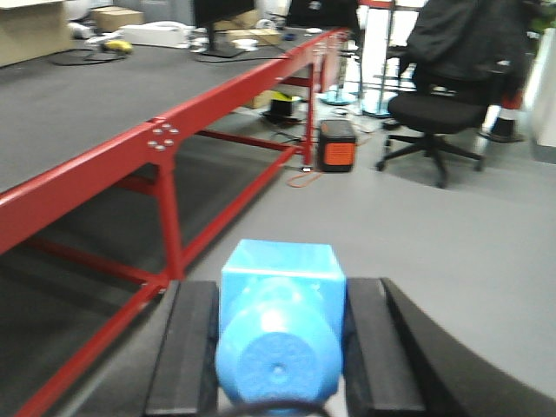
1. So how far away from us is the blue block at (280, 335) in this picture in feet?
0.3ft
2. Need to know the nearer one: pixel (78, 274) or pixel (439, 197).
pixel (78, 274)
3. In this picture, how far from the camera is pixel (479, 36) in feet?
7.9ft
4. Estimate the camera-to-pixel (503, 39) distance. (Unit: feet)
7.7ft
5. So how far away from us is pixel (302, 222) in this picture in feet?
7.0ft
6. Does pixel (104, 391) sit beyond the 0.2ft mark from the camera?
yes
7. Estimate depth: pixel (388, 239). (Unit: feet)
6.6ft
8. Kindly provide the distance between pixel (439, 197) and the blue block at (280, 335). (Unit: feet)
8.0ft
